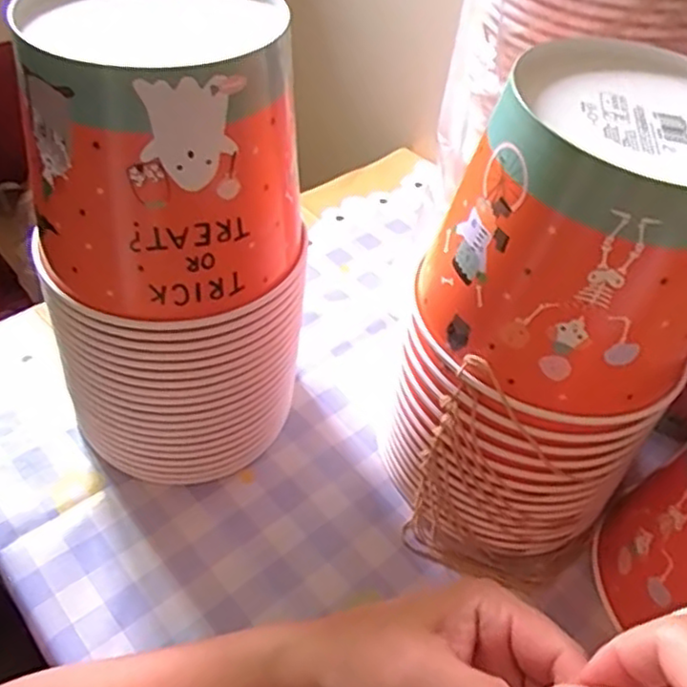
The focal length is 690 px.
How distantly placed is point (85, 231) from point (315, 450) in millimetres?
237

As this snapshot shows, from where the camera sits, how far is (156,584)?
417 millimetres

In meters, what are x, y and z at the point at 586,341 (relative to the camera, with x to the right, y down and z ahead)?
(0.115, -0.001, 0.334)

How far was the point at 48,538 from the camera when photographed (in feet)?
1.402

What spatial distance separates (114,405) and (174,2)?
0.234m

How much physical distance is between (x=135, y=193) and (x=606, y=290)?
0.717 feet

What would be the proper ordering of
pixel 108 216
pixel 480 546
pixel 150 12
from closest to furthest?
pixel 108 216 < pixel 150 12 < pixel 480 546

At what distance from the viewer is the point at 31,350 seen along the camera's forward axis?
0.530m

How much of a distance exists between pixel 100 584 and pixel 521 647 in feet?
0.861

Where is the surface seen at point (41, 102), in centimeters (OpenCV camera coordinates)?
(-13.8, -11.0, 30.6)

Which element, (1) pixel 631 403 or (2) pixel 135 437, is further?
(2) pixel 135 437

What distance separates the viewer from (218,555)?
0.436 metres

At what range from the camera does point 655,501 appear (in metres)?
0.422

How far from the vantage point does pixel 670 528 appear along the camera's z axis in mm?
400

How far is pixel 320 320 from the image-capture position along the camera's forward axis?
59.9 centimetres

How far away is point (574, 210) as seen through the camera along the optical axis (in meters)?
0.331

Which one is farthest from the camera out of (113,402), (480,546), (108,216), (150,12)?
(480,546)

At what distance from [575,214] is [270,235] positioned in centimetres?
15.4

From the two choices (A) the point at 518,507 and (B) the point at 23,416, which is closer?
(A) the point at 518,507

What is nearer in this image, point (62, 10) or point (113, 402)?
point (62, 10)

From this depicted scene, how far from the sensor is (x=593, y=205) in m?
0.330

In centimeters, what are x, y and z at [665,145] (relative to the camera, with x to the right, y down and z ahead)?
(14.5, -9.0, 32.0)

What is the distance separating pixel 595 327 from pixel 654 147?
0.279ft
